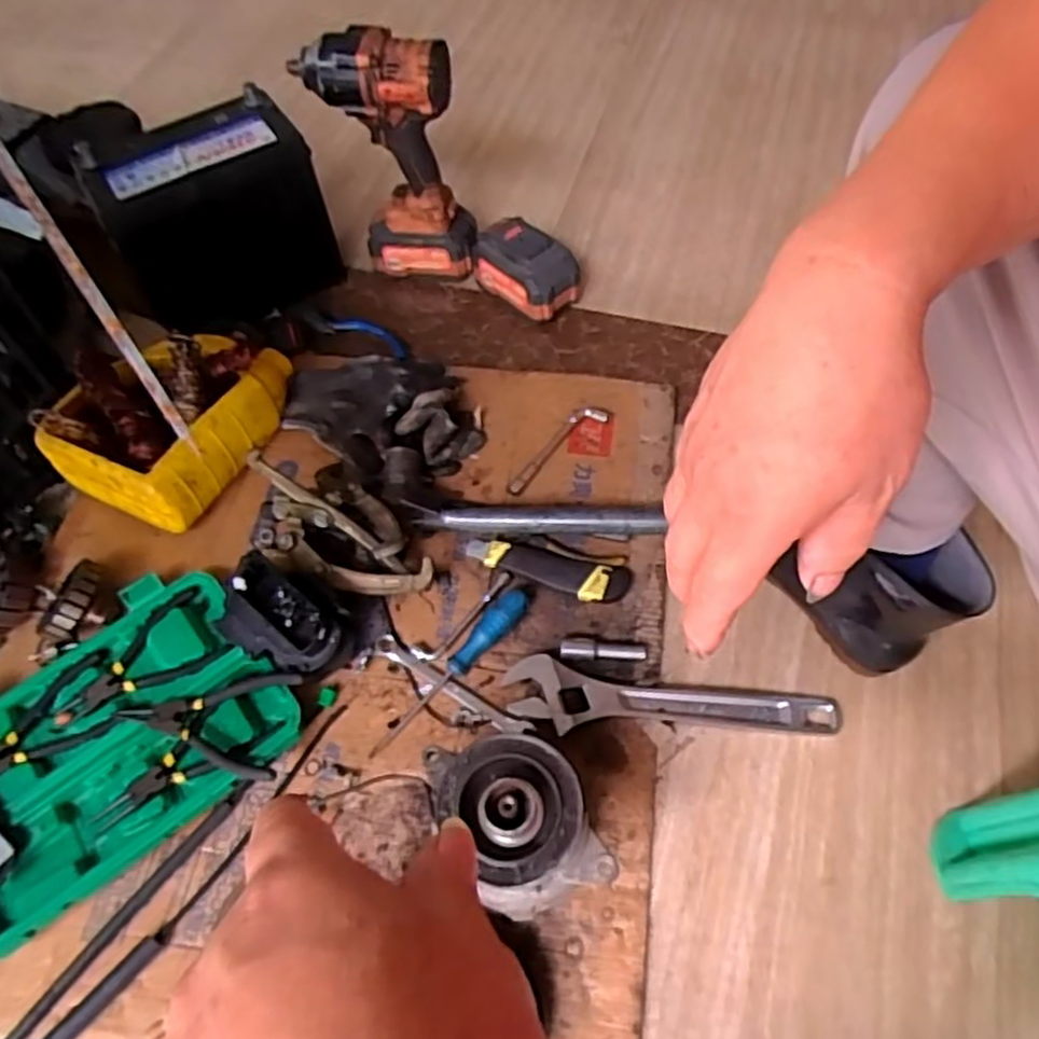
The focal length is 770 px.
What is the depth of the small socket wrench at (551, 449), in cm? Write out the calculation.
Edges: (505, 488), (603, 408)
Physical span across the line of sight ~ 13.5 cm
Span in the image = sqrt((603 - 505)**2 + (488 - 408)**2) = 127 px
Depth = focal length * physical span / span in the image = 770 * 13.5 / 127 = 81.9 cm
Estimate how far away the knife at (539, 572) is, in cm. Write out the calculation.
Edges: (463, 549), (631, 587)
Physical span across the line of sight ~ 16.7 cm
Span in the image = sqrt((631 - 463)**2 + (587 - 549)**2) = 172 px
Depth = focal length * physical span / span in the image = 770 * 16.7 / 172 = 74.8 cm
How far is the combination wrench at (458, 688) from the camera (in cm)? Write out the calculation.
Edges: (381, 637), (534, 732)
Physical span across the line of sight ~ 16.2 cm
Span in the image = sqrt((534 - 381)**2 + (732 - 637)**2) = 180 px
Depth = focal length * physical span / span in the image = 770 * 16.2 / 180 = 69.3 cm
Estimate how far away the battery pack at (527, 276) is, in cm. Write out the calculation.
Edges: (478, 233), (578, 298)
Physical span across the line of sight ~ 14.5 cm
Span in the image = sqrt((578 - 478)**2 + (298 - 233)**2) = 119 px
Depth = focal length * physical span / span in the image = 770 * 14.5 / 119 = 93.8 cm
